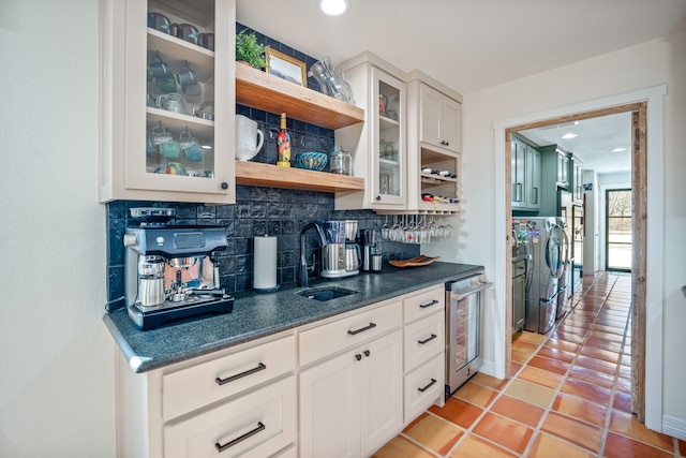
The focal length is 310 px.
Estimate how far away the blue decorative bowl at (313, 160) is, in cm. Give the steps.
Edge pixels: (294, 160), (328, 161)
Physical size: about 20.7 cm
Size in the image = sqrt((328 - 294)^2 + (161 - 160)^2) = 34 px
Depth = focal length * physical size / size in the image = 310 * 20.7 / 34 = 188.7 cm
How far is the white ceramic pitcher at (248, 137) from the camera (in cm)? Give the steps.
Edge pixels: (243, 115), (243, 161)
Physical size: about 22.9 cm
Size in the image = 161 - 115 = 46 px
Depth = focal length * physical size / size in the image = 310 * 22.9 / 46 = 154.3 cm
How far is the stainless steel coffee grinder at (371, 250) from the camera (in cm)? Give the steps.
Edge pixels: (370, 229), (372, 271)
Physical size: about 32.1 cm
Size in the image = sqrt((372 - 370)^2 + (271 - 229)^2) = 42 px
Depth = focal length * physical size / size in the image = 310 * 32.1 / 42 = 236.9 cm
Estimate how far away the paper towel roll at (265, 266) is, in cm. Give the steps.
Edge pixels: (265, 234), (265, 290)
Physical size: about 30.2 cm
Size in the image = 290 - 234 = 56 px
Depth = focal length * physical size / size in the image = 310 * 30.2 / 56 = 167.2 cm
